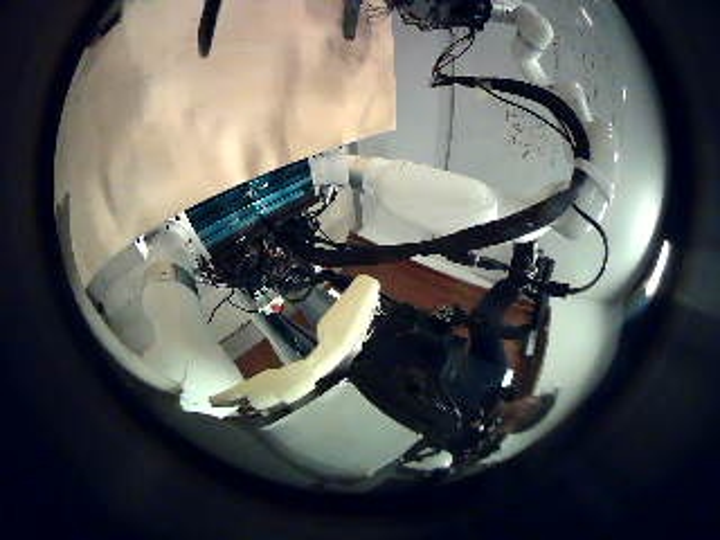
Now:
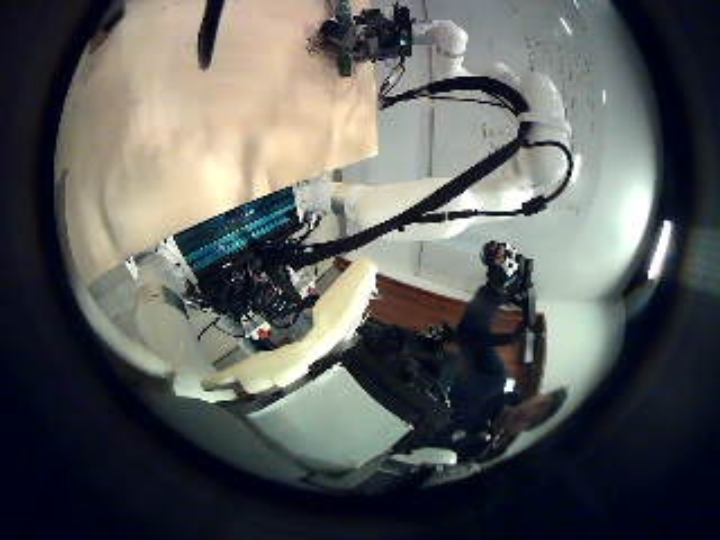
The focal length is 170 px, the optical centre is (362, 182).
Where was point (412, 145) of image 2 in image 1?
[432, 122]
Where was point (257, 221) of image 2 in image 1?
[272, 194]
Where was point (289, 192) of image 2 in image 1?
[304, 165]
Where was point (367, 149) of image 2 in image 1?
[388, 123]
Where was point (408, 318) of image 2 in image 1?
[418, 298]
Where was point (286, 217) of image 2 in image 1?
[302, 190]
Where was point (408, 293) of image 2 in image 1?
[420, 273]
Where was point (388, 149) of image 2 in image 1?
[406, 126]
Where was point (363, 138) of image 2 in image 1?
[382, 112]
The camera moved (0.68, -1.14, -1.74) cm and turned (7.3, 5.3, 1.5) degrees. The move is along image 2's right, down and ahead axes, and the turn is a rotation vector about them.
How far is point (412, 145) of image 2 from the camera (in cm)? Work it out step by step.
Match in image 1: (432, 122)
Lens distortion: small
Corrected for the turn = (432, 122) rotated by (-7.3, -5.3, -1.5) degrees = (411, 145)
Parallax in x = 411 − 412 = -1 px, too small to triangulate
Estimated depth ≈ 115.5 cm
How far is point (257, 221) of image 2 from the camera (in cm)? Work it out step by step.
Match in image 1: (272, 194)
Lens distortion: too large to triangulate
Estimated depth ≈ 37.8 cm
